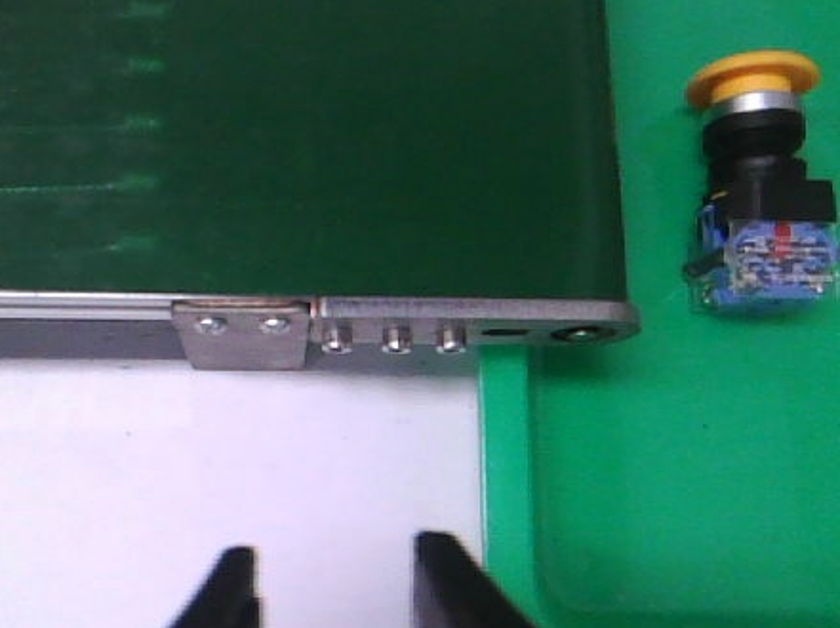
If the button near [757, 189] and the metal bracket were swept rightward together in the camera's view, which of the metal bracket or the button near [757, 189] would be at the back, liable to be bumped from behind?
The metal bracket.

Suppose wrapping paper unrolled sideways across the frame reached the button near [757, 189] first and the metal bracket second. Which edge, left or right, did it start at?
Right.

